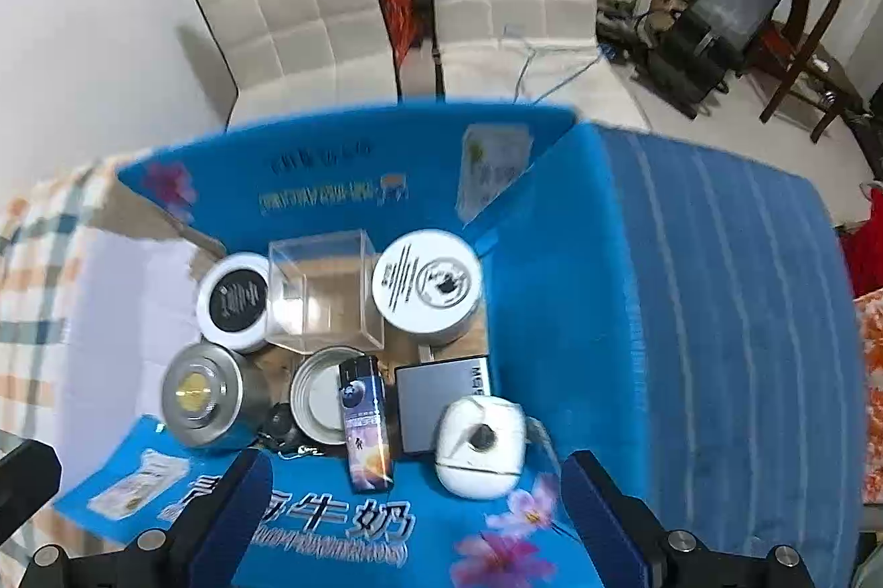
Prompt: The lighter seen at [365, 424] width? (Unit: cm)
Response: 2.6 cm

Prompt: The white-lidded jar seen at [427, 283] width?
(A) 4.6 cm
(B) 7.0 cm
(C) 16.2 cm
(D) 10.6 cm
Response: (B)

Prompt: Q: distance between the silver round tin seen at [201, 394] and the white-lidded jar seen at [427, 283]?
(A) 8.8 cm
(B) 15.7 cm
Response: (B)

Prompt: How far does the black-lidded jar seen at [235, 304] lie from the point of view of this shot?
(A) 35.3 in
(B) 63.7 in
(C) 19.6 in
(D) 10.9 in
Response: (D)

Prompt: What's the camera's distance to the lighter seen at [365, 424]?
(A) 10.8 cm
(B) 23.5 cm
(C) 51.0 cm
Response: (B)

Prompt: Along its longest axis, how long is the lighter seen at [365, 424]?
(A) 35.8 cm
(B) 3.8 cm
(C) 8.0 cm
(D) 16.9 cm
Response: (C)

